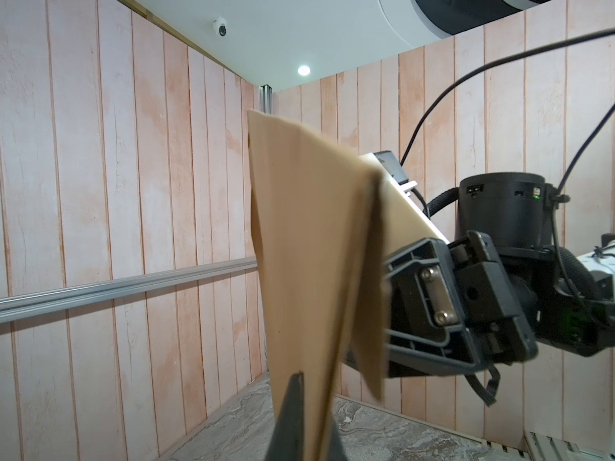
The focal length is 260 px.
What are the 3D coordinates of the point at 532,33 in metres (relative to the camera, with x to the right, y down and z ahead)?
(0.513, -0.419, 0.602)

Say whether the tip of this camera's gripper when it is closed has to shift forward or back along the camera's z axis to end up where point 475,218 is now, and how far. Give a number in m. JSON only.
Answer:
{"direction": "forward", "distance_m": 0.109}

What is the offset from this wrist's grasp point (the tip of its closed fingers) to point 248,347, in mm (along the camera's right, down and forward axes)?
(-194, 309, 743)

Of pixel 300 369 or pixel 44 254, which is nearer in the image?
pixel 300 369

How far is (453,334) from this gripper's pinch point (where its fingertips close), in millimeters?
87

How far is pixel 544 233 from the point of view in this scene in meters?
0.184

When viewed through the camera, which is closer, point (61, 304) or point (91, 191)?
point (61, 304)

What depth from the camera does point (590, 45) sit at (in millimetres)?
561

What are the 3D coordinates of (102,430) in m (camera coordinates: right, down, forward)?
(-0.398, 0.364, 0.486)

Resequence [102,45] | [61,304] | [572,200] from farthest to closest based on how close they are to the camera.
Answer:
[572,200]
[102,45]
[61,304]

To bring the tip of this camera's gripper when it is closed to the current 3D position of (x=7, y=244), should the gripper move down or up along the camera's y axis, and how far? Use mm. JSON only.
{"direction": "up", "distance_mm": 32}

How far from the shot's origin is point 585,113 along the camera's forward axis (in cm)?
56.7

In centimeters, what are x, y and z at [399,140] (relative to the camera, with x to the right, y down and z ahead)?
(26.2, -24.1, 74.7)

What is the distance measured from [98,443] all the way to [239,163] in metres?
0.705

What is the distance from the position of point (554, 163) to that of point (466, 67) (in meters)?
0.301

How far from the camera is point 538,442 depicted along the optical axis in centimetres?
57.8

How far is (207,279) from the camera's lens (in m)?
0.717

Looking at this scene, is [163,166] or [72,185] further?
[163,166]

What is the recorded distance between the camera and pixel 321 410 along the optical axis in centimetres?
6.5

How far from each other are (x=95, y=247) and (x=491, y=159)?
903 mm

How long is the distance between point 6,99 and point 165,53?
339mm

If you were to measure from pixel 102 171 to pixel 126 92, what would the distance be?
17.5cm

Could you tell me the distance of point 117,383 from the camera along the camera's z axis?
20.25 inches

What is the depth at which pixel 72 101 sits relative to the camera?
1.568 feet

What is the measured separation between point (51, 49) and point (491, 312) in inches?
28.31

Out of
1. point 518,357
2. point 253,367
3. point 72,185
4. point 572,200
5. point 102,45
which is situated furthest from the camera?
point 253,367

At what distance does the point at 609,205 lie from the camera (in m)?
0.549
